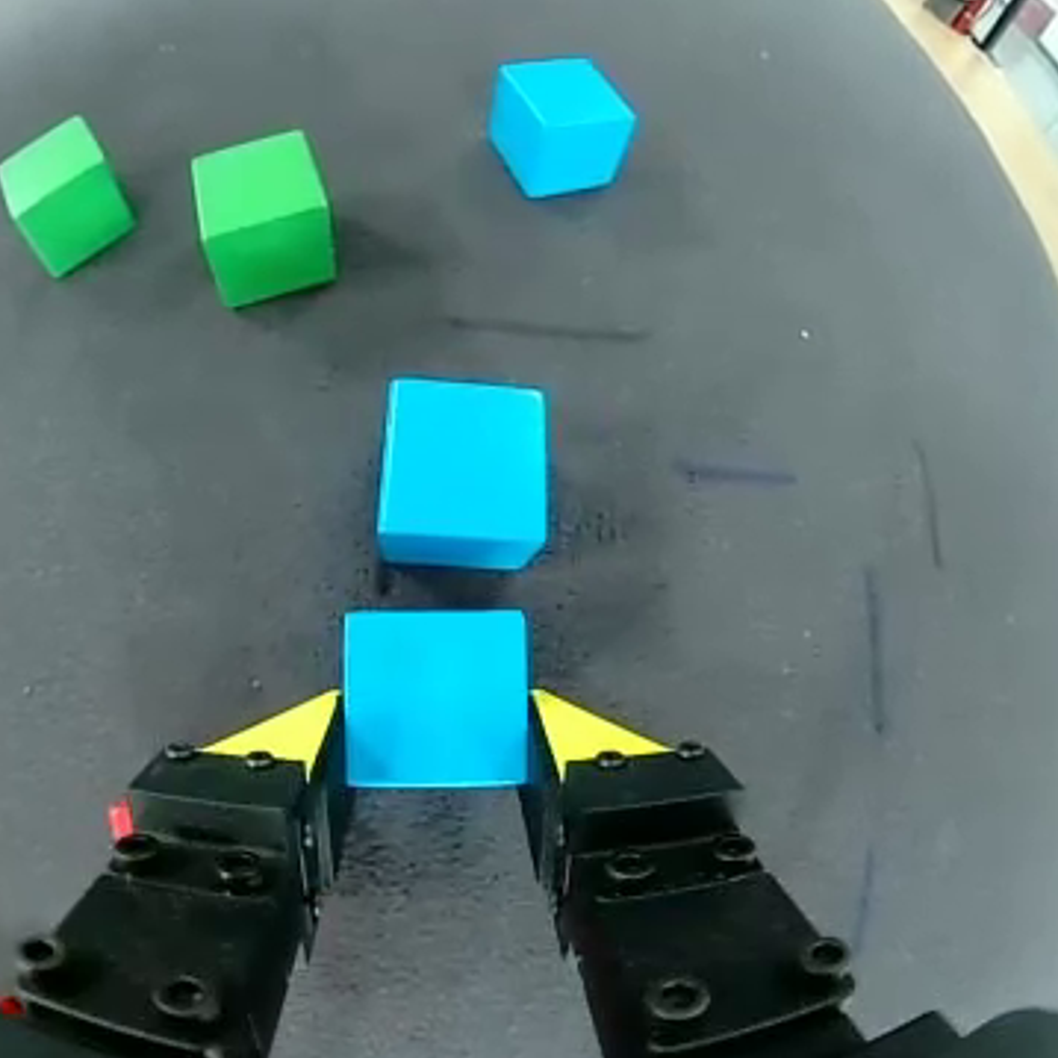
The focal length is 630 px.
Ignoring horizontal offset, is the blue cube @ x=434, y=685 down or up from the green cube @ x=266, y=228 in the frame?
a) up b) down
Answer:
b
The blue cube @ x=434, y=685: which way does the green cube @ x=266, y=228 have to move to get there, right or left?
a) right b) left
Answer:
a
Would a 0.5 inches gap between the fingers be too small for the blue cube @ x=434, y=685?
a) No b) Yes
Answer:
b
